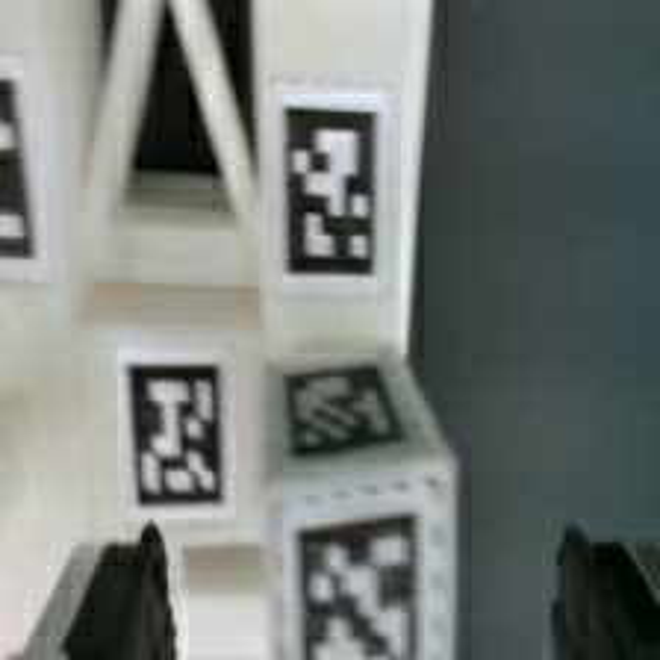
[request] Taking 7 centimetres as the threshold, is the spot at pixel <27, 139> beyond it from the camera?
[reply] yes
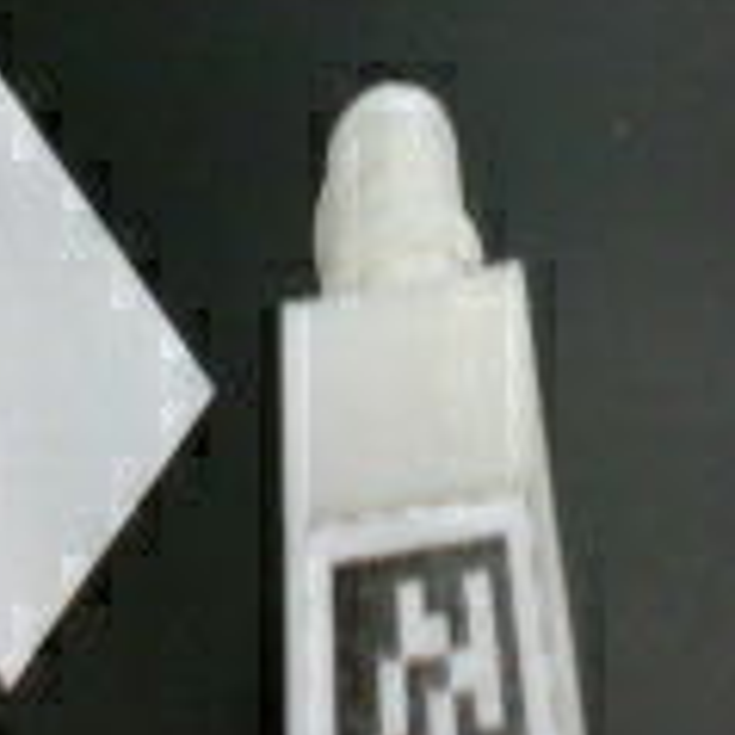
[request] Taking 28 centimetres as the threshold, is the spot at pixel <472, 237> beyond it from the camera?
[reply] no
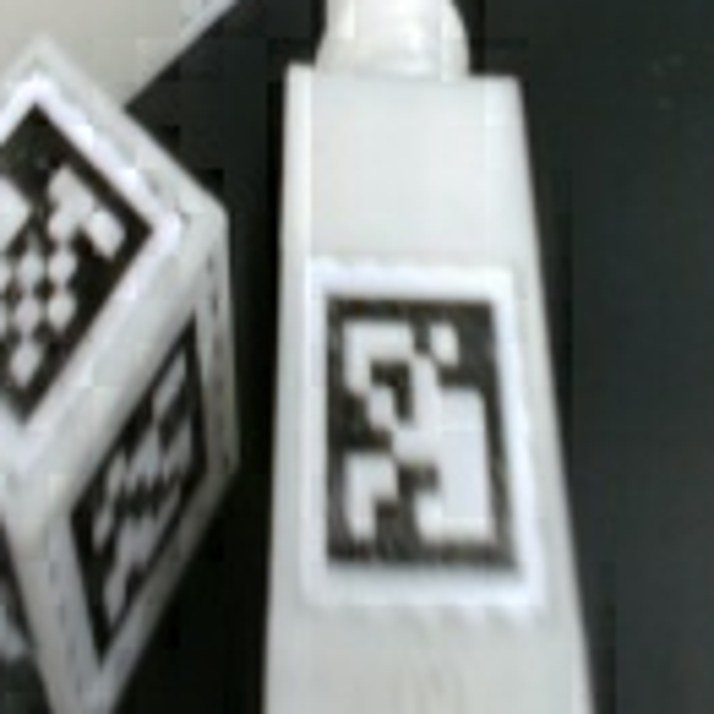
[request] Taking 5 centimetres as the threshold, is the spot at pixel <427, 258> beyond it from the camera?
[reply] yes
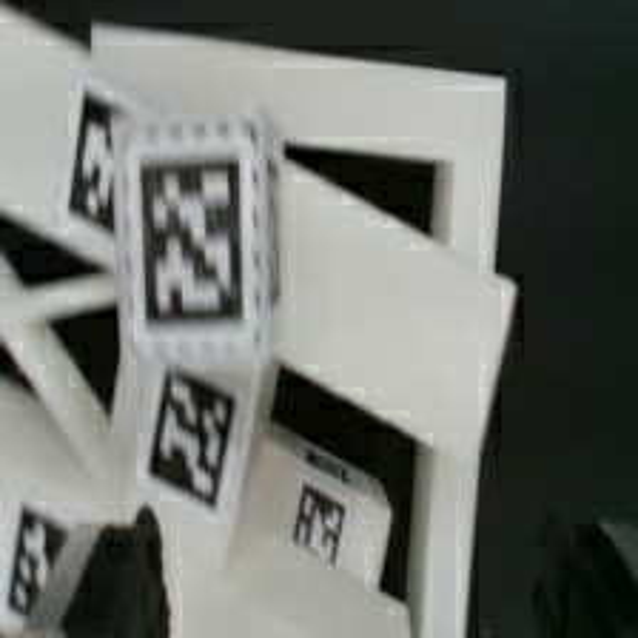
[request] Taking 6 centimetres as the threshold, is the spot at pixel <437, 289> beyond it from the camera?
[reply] yes
